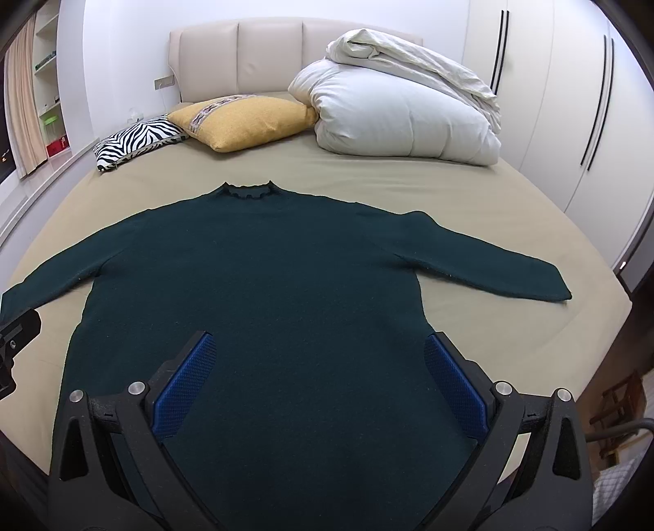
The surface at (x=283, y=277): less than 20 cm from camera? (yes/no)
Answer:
No
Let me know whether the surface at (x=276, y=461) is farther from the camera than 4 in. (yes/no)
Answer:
Yes
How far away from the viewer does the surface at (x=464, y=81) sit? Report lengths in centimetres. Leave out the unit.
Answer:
50.2
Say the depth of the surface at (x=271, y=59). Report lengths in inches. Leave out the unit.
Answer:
49.2
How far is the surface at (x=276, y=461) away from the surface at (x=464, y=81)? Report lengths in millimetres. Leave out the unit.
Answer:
925
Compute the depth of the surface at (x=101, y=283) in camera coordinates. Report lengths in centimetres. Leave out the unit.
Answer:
27.3
